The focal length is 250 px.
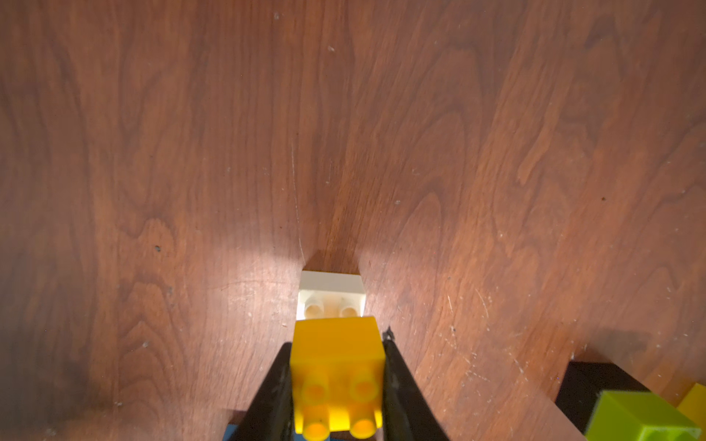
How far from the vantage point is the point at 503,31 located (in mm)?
113

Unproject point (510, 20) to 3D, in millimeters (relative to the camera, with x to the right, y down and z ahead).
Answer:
(75, -84, 113)

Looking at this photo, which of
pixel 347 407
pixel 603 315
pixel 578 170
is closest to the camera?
pixel 347 407

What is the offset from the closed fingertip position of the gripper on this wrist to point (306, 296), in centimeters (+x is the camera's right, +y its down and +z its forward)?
(-1.9, -1.6, 2.3)

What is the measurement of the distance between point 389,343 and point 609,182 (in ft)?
0.484

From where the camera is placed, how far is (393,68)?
113 millimetres

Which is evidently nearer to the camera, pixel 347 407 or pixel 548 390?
pixel 347 407

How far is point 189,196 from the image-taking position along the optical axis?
11.8 centimetres

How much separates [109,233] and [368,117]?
0.134 m

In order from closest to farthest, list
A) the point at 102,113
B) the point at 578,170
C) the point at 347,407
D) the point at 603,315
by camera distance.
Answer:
the point at 347,407 < the point at 102,113 < the point at 578,170 < the point at 603,315

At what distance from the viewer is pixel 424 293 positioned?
0.140 m

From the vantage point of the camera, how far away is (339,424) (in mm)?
79

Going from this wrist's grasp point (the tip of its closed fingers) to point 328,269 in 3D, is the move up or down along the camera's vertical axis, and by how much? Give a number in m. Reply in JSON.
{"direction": "up", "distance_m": 0.026}

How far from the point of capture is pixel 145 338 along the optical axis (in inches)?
5.19

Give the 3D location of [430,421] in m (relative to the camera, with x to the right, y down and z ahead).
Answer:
(0.022, 0.048, 0.063)

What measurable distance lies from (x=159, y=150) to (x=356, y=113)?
9.1 centimetres

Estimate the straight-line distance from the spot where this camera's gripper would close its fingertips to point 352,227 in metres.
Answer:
0.057

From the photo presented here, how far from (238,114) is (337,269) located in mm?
84

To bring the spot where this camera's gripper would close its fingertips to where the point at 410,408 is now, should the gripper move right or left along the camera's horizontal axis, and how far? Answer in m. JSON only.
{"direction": "right", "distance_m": 0.017}

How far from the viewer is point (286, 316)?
0.136 meters

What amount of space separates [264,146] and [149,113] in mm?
50

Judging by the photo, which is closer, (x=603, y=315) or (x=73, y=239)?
(x=73, y=239)

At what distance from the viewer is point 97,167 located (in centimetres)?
11.2

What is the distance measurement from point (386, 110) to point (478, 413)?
0.612 feet

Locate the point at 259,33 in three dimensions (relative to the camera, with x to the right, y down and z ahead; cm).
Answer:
(-3.7, -7.3, 10.5)

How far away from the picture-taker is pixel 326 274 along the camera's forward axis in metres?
0.129

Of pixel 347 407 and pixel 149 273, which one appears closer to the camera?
pixel 347 407
